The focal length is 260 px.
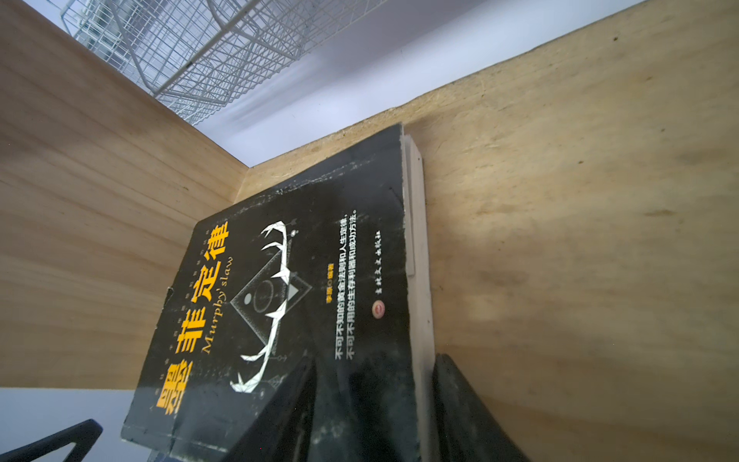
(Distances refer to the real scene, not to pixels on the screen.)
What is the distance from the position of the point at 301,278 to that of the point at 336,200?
0.135ft

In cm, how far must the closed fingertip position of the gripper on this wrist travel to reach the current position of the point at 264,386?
5.6

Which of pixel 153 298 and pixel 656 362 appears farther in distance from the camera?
pixel 153 298

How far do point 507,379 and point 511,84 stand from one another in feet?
0.442

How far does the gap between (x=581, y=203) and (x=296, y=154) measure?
0.211 metres

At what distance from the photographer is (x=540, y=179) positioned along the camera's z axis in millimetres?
111

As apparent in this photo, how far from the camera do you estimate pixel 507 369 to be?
89mm

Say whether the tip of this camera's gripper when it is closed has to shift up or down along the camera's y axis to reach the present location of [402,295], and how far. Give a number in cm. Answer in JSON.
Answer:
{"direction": "up", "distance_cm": 2.6}

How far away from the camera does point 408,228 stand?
10.7 centimetres

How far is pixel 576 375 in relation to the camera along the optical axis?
3.11 inches

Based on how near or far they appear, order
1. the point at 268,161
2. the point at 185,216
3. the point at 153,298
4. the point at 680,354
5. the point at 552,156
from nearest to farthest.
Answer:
the point at 680,354
the point at 552,156
the point at 153,298
the point at 185,216
the point at 268,161

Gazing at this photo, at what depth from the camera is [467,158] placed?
0.443ft

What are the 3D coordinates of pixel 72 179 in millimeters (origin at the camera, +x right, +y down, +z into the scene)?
(-204, -27, 174)

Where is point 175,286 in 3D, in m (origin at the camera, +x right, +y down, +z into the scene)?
(-0.160, 0.048, 0.209)

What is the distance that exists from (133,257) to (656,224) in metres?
0.298

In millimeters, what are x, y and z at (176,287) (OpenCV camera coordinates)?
(-159, 48, 208)

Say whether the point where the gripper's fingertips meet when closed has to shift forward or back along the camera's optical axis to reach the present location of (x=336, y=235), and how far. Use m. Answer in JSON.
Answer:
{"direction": "forward", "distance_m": 0.032}

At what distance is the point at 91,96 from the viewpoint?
0.186 m

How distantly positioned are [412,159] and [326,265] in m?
0.063

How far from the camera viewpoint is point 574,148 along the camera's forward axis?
10.8 centimetres

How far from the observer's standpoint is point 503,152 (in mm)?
126

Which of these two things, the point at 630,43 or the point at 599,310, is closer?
the point at 599,310

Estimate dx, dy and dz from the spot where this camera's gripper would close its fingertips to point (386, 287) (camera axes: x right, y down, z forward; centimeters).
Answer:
(0.6, -2.7, 0.6)

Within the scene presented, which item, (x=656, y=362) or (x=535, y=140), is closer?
(x=656, y=362)

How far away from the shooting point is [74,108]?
7.04 inches

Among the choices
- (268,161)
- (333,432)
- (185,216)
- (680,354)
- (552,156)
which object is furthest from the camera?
(268,161)

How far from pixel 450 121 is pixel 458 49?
0.211 metres
